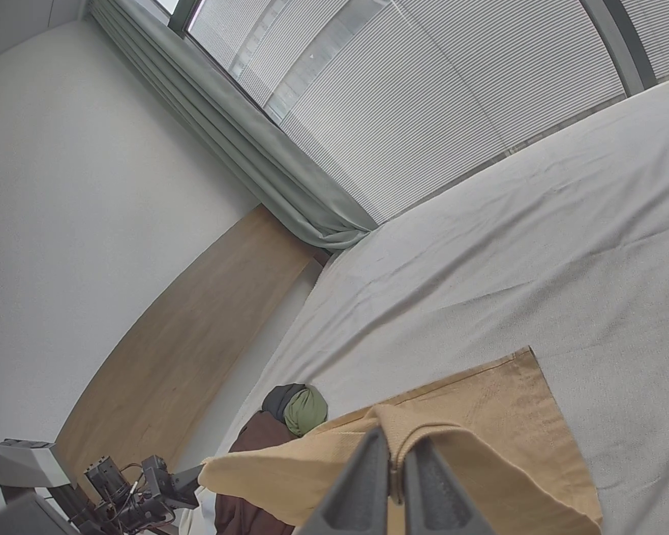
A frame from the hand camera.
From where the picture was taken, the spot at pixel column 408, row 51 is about 33 in away.
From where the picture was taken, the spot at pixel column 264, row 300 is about 46 in away.
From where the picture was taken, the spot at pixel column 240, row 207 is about 53 in away.
